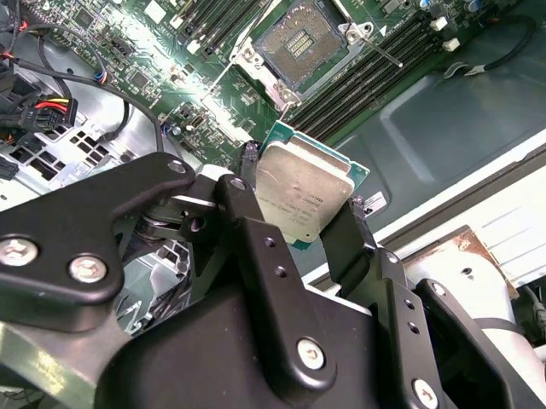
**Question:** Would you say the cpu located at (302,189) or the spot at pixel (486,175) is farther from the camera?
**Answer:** spot at pixel (486,175)

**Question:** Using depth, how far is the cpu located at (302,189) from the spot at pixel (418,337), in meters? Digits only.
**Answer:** 0.077

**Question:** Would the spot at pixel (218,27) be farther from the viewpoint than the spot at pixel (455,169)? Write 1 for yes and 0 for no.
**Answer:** 1

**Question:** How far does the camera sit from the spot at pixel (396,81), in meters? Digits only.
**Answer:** 0.289

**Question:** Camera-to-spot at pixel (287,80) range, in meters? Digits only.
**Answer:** 0.288

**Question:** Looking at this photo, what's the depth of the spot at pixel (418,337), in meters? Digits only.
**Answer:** 0.084

